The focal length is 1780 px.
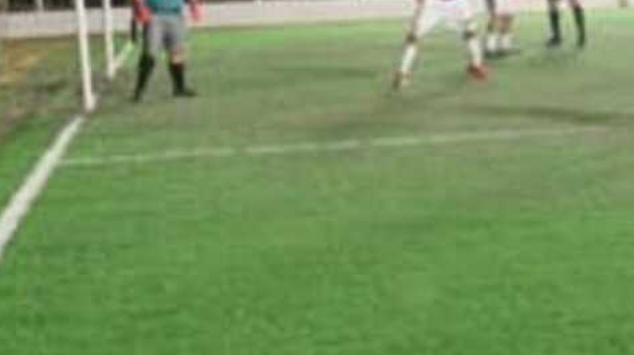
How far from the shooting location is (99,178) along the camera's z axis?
12.7 m

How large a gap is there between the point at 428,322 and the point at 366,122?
28.3 feet

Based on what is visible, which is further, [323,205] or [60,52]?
[60,52]

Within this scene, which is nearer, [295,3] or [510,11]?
[510,11]

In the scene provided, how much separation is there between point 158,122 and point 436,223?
23.6 feet

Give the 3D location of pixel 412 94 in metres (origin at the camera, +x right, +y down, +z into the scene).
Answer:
(1.01, -0.88, 19.04)

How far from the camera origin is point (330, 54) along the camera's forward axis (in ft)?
91.4

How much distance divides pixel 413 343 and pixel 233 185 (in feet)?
16.7

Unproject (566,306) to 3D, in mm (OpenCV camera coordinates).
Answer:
(1058, 547, 7692)

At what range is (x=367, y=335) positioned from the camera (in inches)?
287

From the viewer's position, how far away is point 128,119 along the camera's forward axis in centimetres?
1736

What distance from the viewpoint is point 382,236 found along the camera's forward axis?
974 cm

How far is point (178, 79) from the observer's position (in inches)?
794

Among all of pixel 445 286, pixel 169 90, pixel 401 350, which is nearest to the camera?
pixel 401 350

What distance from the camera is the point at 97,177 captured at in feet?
41.8

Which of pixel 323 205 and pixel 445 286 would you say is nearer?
pixel 445 286

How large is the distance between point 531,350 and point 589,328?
0.44 metres

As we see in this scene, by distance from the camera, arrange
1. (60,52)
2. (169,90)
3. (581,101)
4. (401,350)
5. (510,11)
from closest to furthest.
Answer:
(401,350) < (581,101) < (169,90) < (510,11) < (60,52)

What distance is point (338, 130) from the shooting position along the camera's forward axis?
15.4m

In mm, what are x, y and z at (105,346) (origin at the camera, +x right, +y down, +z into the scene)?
(-862, 689, 7245)

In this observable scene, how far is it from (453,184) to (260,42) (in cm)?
2239

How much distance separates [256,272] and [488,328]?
6.00 feet

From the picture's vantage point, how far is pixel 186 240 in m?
9.86
